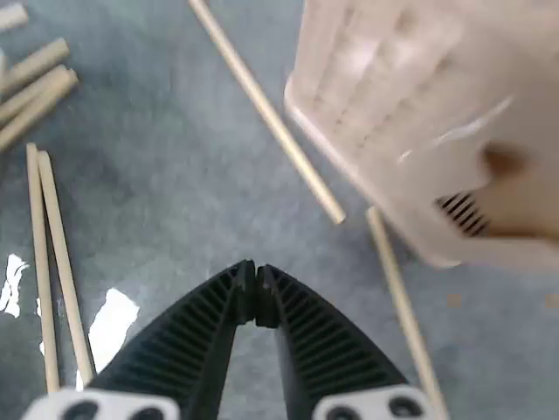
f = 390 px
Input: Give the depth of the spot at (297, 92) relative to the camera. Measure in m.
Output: About 0.21 metres
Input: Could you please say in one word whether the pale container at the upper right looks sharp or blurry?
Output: Blurry
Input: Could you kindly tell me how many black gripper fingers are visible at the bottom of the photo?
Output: Two gripper fingers
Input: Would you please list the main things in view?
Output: Wooden sticks, a pale plastic container, black gripper fingers, a grey surface
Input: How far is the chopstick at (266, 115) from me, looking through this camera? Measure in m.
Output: About 0.23 metres
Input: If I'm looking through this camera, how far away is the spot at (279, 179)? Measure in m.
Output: About 0.23 metres
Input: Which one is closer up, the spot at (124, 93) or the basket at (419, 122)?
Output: The basket at (419, 122)
